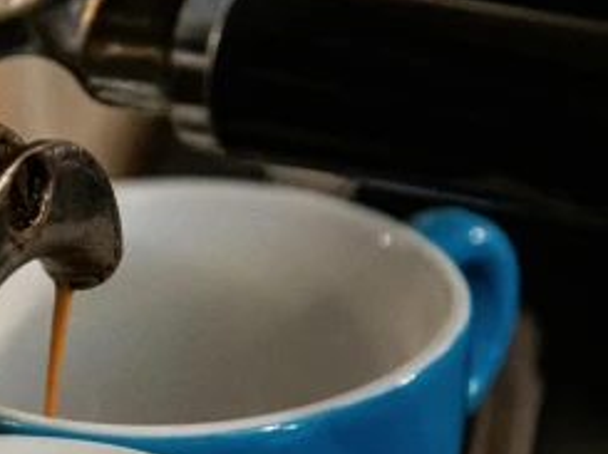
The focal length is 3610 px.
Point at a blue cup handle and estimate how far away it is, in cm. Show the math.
Pixel: (482, 284)
Endpoints: (465, 212), (485, 395)
Apparent size = √((485 − 465)² + (395 − 212)²) = 184 px
Physical size ≈ 3.0 cm
Distance = focal length × physical size / apparent size = 3610 × 3.0 / 184 = 58.9 cm
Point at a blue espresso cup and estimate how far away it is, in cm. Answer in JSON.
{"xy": [271, 363], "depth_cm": 58.2}
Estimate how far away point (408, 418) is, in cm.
51.6
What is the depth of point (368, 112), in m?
0.440
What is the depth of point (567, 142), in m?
0.431
